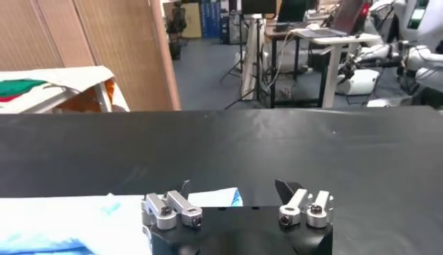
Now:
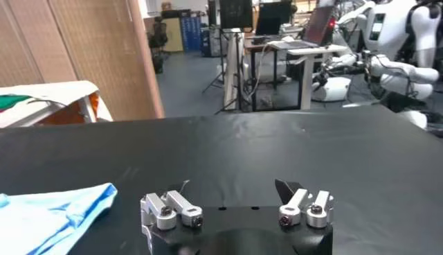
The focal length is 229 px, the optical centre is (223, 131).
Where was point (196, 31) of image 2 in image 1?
[215, 17]
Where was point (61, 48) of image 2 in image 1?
[80, 32]
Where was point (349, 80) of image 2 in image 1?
[377, 73]
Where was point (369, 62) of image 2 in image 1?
[406, 53]
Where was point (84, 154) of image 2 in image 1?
[91, 148]
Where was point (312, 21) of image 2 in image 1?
[342, 7]
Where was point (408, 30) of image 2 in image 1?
out of view
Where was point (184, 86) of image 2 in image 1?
[201, 73]
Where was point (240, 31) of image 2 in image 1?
[262, 17]
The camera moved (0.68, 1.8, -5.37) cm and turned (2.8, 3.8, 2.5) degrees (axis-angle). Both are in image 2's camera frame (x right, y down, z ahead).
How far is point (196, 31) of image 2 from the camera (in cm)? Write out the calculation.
In image 1: (215, 17)
Lens distortion: small
Corrected for the turn = (215, 17) rotated by (-2.8, -3.8, -2.5) degrees = (195, 31)
Disparity in x = 195 - 196 = -1 px, too small to triangulate
Depth ≈ 579.2 cm
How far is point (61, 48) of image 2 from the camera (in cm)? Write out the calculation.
In image 1: (80, 32)
Lens distortion: small
Corrected for the turn = (80, 32) rotated by (-2.8, -3.8, -2.5) degrees = (57, 48)
Disparity in x = 57 - 61 = -4 px, too small to triangulate
Depth ≈ 166.8 cm
